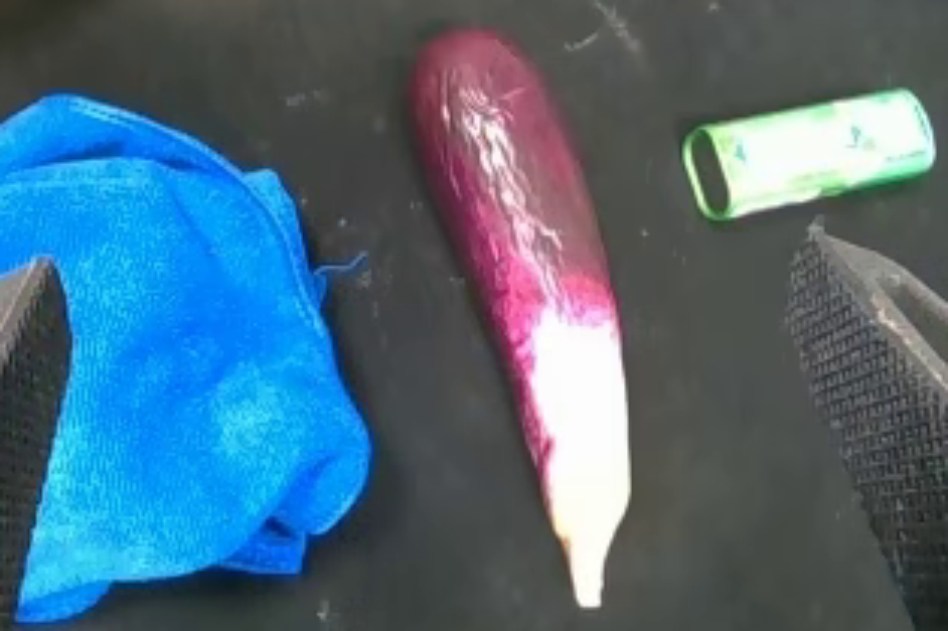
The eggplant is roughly 35 millimeters across.
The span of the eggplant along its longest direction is 151 millimeters.
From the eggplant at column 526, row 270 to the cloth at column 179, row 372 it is 101 millimeters.
